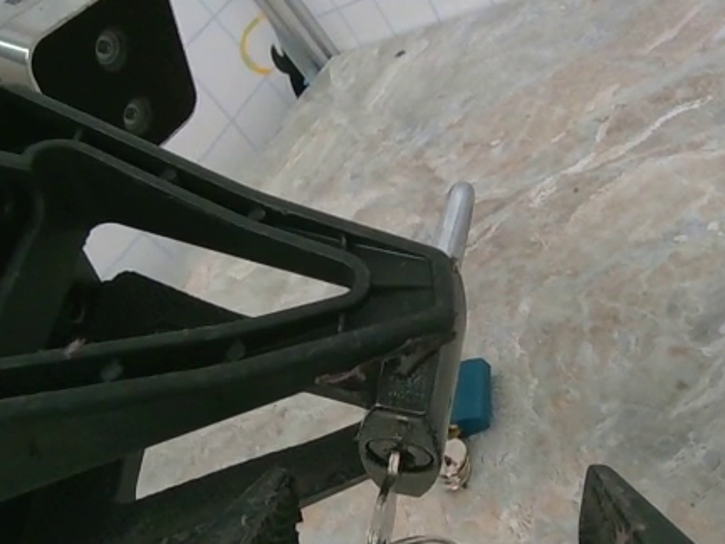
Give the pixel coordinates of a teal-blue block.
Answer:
(469, 392)

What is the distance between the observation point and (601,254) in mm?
336

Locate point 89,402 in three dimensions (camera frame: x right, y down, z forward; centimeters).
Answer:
(-3.2, 1.5, 8.0)

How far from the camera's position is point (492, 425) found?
30.8 cm

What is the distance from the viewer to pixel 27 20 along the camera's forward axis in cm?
13.3

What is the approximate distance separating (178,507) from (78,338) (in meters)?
0.044

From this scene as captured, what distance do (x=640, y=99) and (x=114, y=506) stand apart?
0.386 m

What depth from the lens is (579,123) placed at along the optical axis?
42.1 cm

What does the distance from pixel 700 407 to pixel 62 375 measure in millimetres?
244

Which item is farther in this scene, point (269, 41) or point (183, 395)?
point (269, 41)

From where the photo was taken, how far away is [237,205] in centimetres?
10.7

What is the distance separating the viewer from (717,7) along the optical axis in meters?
0.415

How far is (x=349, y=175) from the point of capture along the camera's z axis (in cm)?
57.1

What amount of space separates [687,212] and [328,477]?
27.1cm

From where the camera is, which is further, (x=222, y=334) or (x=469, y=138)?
(x=469, y=138)

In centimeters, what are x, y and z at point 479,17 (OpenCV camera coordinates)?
(11.5, -25.0, 63.4)

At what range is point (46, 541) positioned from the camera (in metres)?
0.117

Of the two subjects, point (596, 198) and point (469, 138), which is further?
point (469, 138)
